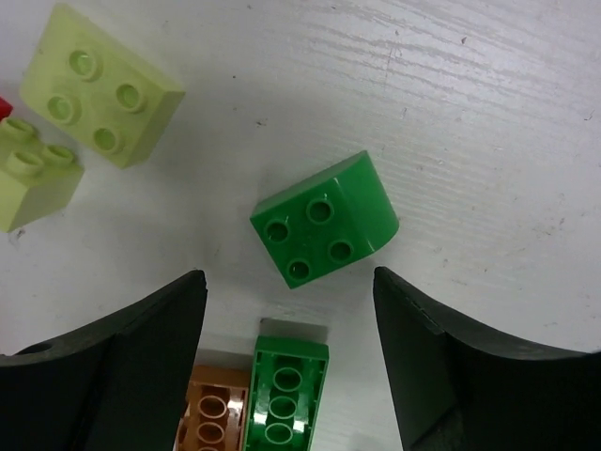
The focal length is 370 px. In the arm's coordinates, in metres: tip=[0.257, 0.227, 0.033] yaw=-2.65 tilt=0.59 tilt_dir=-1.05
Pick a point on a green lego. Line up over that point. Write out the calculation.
Green lego: at (86, 84)
Going straight down, the gripper lands at: (289, 276)
Offset right in the picture ≈ -0.061 m
Offset up in the picture ≈ 0.073 m
Picture right, in the arm's axes = (cos(yaw), sin(yaw)) = (cos(-2.65), sin(-2.65)) = (-0.882, -0.472)
Picture up, in the arm's axes = (-sin(yaw), cos(yaw)) = (0.472, -0.882)
Move = offset right · picture right + offset up · picture up = -0.061 · (-0.882, -0.472) + 0.073 · (0.472, -0.882) = (0.088, -0.036) m
Goal = tip + move = (0.257, 0.227) + (0.088, -0.036) = (0.345, 0.191) m
Distance to move = √(0.088² + (-0.036)²) = 0.095 m
Lined up to begin with (within 0.02 m)? 0.095 ≥ 0.02, so no
